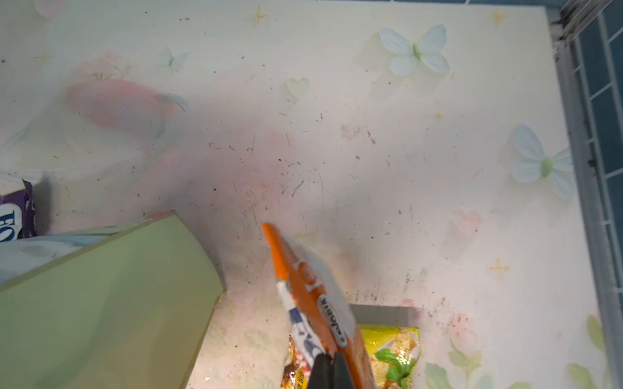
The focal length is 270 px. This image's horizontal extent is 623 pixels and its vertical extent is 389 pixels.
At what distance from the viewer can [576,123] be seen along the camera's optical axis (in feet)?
1.307

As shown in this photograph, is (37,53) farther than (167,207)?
Yes

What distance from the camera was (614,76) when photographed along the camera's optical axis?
383 millimetres

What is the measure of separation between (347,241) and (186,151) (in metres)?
0.258

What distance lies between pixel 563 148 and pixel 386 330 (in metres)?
0.352

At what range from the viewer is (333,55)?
0.431 metres

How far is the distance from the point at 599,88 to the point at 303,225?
497mm

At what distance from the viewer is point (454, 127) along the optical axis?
1.258 feet

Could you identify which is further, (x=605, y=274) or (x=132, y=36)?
(x=132, y=36)

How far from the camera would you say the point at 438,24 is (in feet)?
1.445

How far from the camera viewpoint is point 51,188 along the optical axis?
38.7cm

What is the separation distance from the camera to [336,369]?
79 millimetres

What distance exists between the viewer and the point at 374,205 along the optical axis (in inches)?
13.92

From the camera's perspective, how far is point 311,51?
1.426 feet

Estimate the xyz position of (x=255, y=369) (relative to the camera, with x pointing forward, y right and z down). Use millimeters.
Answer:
(304, -65, 192)

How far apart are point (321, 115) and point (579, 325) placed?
41.3 centimetres

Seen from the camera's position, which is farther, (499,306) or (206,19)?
(206,19)

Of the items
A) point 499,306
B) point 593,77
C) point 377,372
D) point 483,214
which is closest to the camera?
point 377,372

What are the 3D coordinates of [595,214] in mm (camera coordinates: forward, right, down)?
(364, 411, 27)

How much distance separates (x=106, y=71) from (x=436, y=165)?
51.6 centimetres

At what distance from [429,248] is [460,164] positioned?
122mm

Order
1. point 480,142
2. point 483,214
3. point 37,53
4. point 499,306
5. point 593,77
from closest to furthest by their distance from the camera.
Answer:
point 499,306, point 483,214, point 480,142, point 593,77, point 37,53

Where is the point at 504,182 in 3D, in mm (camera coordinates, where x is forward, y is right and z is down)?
(356, 266, -15)
